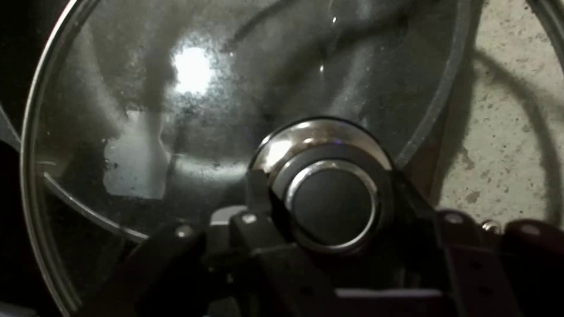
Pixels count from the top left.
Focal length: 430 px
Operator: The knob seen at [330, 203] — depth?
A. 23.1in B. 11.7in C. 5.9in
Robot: C. 5.9in
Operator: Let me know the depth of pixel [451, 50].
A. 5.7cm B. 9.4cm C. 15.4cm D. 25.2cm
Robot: D. 25.2cm
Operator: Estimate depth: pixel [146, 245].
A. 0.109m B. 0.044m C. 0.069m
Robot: A. 0.109m
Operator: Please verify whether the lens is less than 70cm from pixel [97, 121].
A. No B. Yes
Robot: B. Yes
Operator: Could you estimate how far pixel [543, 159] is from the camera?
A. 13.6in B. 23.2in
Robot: A. 13.6in
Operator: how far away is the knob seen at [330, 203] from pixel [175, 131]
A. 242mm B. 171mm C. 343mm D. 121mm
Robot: B. 171mm
